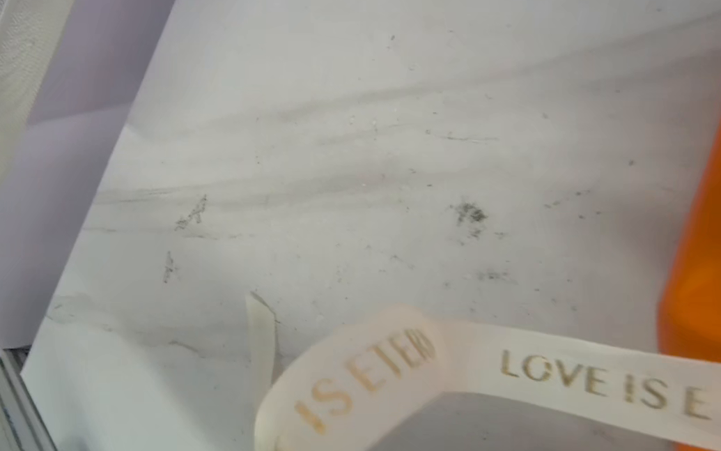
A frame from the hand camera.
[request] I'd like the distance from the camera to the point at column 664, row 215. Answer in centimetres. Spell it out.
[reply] twenty-seven centimetres
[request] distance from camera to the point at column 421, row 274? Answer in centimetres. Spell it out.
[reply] thirty-two centimetres
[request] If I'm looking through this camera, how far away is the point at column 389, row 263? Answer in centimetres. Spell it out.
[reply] thirty-three centimetres
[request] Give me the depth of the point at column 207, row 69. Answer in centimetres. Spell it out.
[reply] forty-six centimetres
